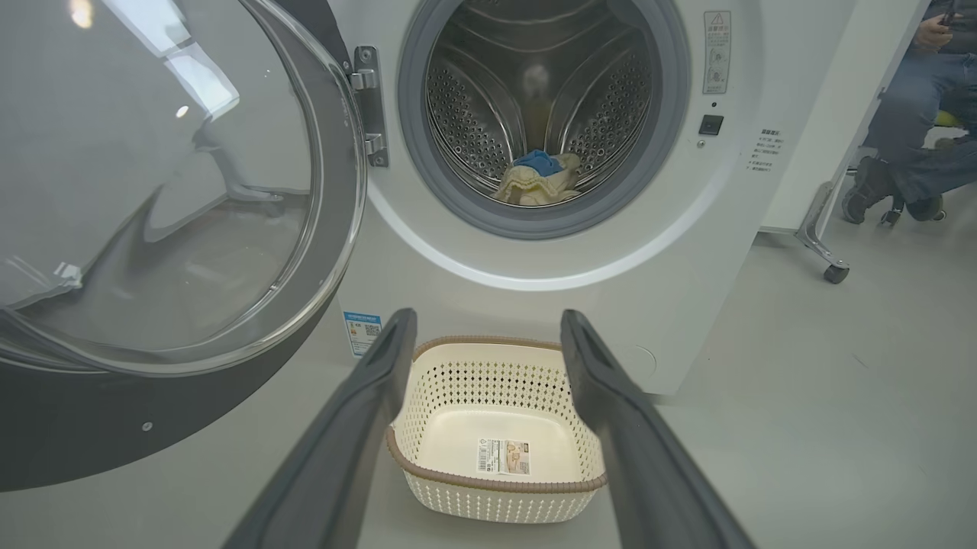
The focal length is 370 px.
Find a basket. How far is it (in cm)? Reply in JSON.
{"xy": [486, 410], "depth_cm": 61.5}
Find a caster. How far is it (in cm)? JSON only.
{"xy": [836, 273], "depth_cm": 98.6}
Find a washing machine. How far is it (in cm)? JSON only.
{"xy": [259, 151], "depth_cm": 28.8}
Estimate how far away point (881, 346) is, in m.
0.784
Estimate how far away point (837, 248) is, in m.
1.171
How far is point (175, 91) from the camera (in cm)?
21.7
